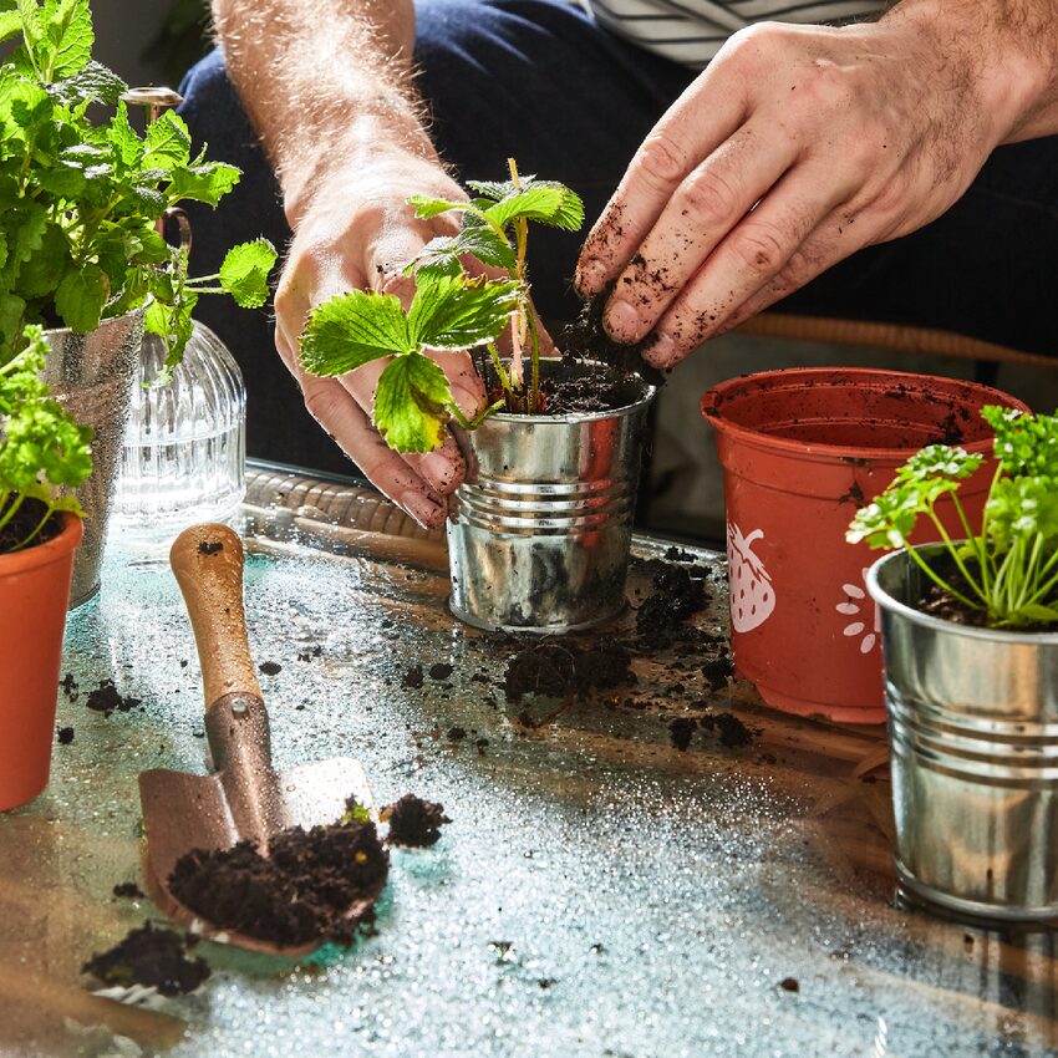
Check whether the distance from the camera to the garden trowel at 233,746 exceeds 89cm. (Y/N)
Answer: N
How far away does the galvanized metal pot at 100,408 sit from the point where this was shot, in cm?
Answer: 79.0cm
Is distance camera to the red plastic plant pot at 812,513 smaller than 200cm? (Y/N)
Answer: Y
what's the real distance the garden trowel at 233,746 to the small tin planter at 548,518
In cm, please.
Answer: 15.7cm
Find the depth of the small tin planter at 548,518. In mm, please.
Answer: 782mm
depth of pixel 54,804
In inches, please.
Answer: 27.0in
